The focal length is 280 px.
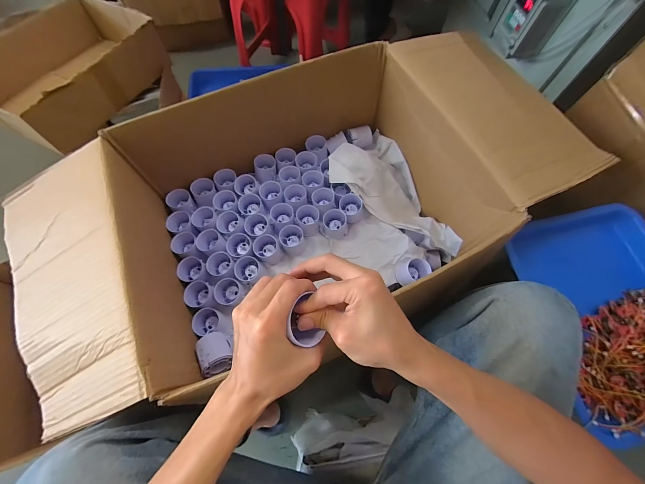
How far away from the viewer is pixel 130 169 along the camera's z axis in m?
0.51

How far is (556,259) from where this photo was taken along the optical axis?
0.69 m

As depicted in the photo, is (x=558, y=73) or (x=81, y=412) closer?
(x=81, y=412)

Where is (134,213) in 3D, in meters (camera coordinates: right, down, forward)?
(-0.312, -0.047, 0.458)

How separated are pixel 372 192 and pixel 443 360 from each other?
1.514 ft

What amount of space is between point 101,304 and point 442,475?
47.7 cm

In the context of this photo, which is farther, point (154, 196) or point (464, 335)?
point (154, 196)

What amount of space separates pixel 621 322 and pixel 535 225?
13.84 inches

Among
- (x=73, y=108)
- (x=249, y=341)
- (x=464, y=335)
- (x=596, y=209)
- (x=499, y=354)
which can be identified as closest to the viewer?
(x=249, y=341)

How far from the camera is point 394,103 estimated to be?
621mm

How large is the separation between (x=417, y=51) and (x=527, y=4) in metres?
0.43

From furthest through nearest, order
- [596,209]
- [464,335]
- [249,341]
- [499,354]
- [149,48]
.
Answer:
[149,48] > [596,209] > [464,335] > [499,354] > [249,341]

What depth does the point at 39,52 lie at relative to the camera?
2.428 feet

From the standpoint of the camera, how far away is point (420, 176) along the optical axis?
662 mm

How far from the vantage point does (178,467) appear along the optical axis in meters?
0.24

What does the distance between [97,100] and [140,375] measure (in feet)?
2.23

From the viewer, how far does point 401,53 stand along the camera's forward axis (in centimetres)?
54.2

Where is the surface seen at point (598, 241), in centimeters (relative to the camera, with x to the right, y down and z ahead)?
(56.7, -0.1, 56.7)

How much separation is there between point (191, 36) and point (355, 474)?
65.99 inches

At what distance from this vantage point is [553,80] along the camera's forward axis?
79.4 cm

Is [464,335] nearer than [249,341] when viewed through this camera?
No

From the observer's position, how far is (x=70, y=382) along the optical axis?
1.200 ft

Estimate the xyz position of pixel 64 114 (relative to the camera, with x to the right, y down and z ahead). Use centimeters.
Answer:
(-57.5, -28.5, 61.6)
